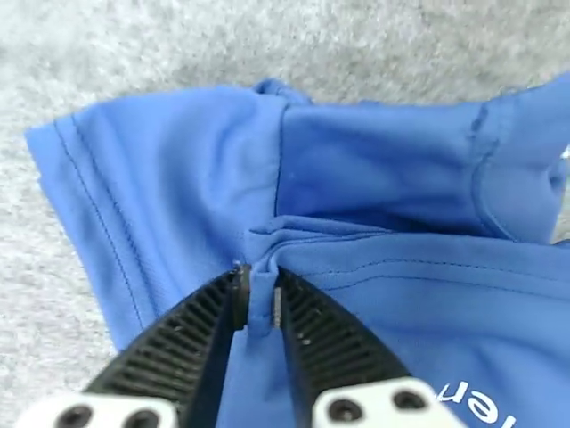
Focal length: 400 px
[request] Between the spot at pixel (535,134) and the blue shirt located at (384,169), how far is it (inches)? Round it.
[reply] 2 in
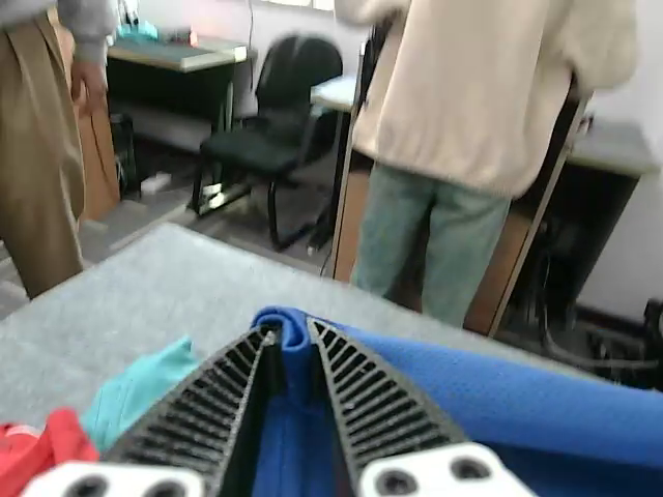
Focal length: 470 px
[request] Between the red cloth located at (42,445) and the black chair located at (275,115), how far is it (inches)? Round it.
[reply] 79 in
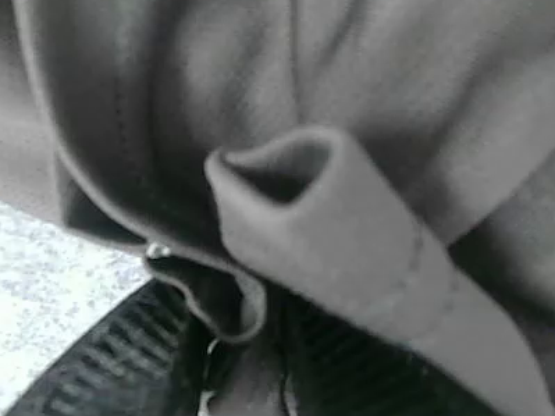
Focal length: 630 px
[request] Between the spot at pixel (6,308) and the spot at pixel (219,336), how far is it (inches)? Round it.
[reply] 2 in
